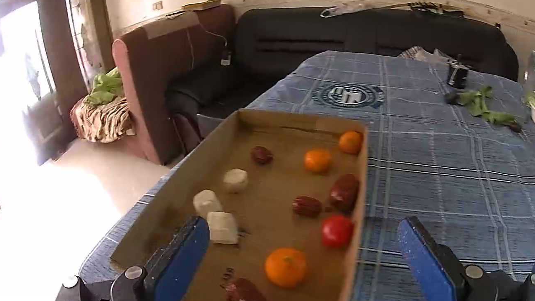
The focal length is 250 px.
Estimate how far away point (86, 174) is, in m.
1.50
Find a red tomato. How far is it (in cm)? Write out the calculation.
Position in the image: (336, 228)
Edge pixels: (337, 214), (337, 247)
Size in pixels = 247 - 214 = 33 px
Actual size: about 3.1 cm
Depth = focal length * actual size / size in pixels = 250 * 3.1 / 33 = 23.5 cm
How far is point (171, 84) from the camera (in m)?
1.39
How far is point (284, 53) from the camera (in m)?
1.55
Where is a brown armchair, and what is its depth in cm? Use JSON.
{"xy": [162, 49], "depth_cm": 125.8}
